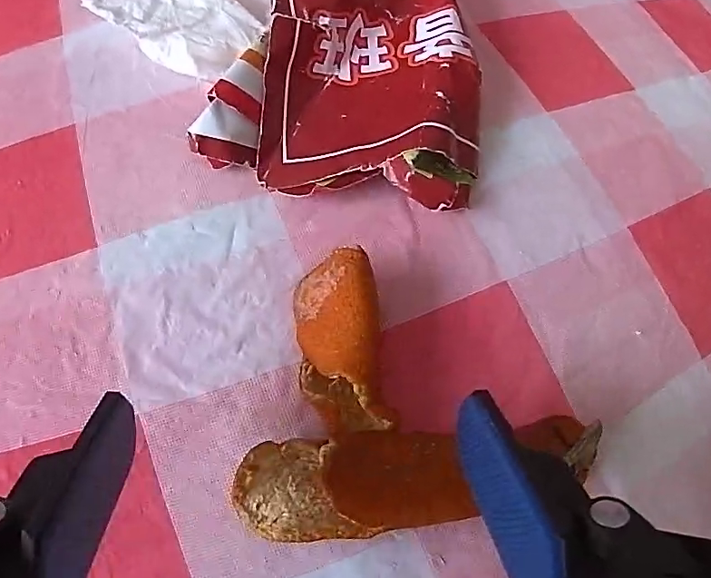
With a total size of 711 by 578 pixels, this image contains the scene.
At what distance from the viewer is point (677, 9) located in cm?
25.0

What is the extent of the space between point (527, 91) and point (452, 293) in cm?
9.7

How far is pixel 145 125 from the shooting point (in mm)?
178

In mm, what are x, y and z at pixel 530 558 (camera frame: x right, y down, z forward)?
(29, 43, 80)

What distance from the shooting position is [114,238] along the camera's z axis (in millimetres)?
159

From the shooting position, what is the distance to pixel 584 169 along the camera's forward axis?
192 mm

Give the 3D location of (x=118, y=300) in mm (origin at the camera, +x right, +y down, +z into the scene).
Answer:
(-68, 4, 151)

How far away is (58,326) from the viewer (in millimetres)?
145

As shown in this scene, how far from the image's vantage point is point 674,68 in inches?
8.92

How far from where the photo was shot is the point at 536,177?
187mm

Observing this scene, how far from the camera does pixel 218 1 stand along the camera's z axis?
190 millimetres

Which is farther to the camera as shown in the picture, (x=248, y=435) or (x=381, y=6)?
(x=381, y=6)

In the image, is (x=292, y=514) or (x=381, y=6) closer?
(x=292, y=514)

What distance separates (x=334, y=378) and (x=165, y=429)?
0.047 metres

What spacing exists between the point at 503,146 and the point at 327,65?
6.8 cm

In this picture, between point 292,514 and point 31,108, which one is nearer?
point 292,514

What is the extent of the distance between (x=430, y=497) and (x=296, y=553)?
36mm

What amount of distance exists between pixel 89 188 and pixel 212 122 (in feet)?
0.154

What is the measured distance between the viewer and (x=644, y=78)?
0.220 m

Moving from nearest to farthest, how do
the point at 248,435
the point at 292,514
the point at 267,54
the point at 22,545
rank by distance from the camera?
1. the point at 22,545
2. the point at 292,514
3. the point at 248,435
4. the point at 267,54

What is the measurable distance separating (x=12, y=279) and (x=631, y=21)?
0.297 metres

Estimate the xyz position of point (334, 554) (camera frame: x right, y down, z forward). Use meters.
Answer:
(-0.004, 0.067, 0.129)

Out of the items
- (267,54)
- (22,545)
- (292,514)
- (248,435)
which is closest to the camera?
(22,545)
